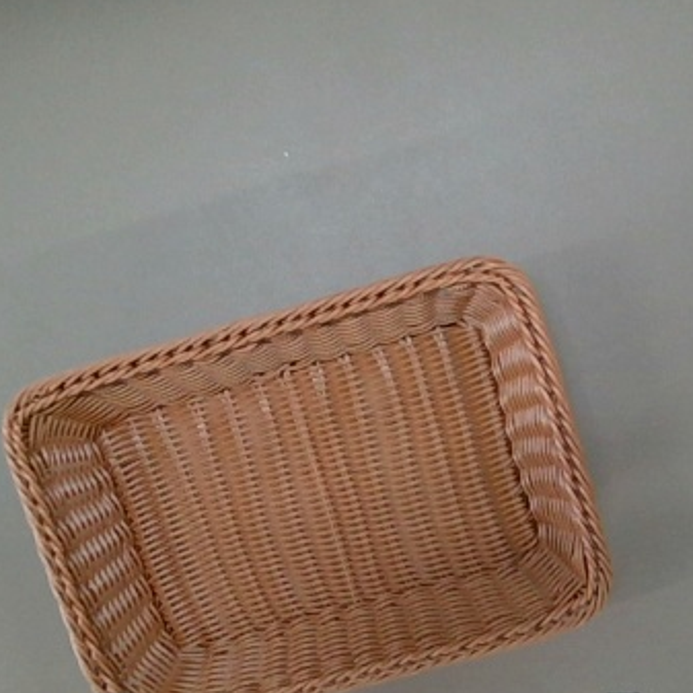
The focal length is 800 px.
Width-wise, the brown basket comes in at 24 cm.
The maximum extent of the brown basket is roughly 34 cm.
